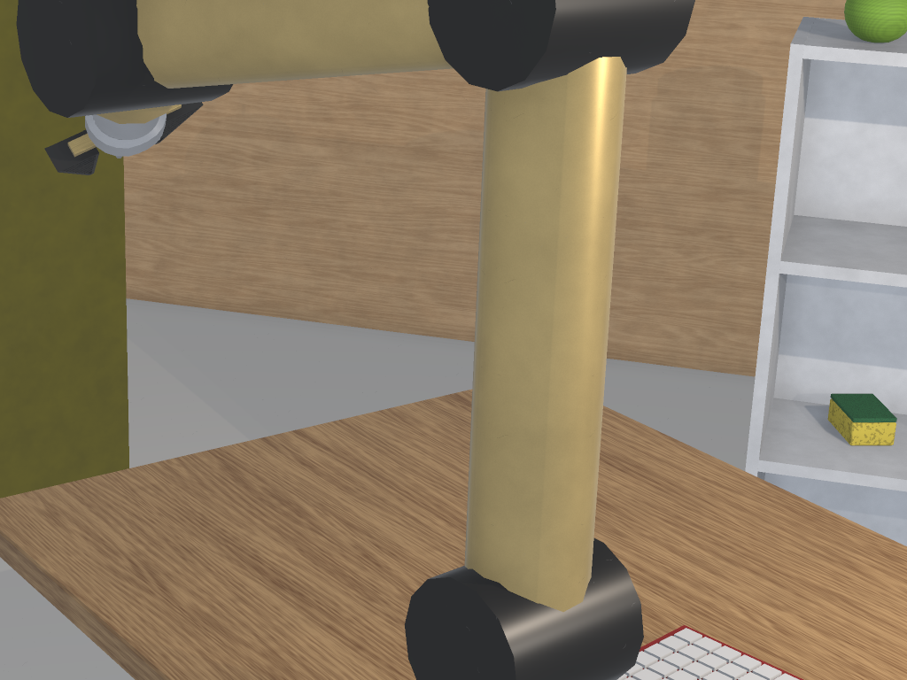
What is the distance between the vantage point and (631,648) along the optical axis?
1172 mm

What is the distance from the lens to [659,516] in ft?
5.406

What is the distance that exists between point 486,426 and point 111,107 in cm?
34.8

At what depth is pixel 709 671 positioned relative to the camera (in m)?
1.338

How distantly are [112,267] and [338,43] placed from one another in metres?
2.139

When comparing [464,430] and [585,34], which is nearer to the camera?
[585,34]

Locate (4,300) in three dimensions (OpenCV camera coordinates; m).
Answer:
(-0.784, -0.069, 3.043)

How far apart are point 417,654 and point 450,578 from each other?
0.244 ft

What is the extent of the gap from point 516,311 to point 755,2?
292.3 centimetres

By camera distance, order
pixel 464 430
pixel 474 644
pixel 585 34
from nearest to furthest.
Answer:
pixel 585 34
pixel 474 644
pixel 464 430

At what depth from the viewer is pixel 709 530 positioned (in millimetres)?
1623

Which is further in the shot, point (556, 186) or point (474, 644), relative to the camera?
point (474, 644)

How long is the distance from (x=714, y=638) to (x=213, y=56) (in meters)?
0.614

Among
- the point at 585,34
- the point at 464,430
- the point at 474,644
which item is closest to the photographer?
the point at 585,34

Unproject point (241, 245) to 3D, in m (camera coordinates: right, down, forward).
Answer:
(-0.526, -0.234, 4.317)

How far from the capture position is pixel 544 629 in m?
1.117

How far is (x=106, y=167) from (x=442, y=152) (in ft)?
3.897

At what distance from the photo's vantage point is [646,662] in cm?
134.5

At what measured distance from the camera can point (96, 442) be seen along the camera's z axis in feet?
10.632

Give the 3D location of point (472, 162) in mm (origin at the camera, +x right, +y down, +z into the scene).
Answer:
(45, -418, 4101)

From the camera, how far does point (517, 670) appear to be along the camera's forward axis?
109.9 centimetres

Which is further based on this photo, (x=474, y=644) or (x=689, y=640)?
(x=689, y=640)

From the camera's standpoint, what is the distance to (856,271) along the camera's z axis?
6.872ft
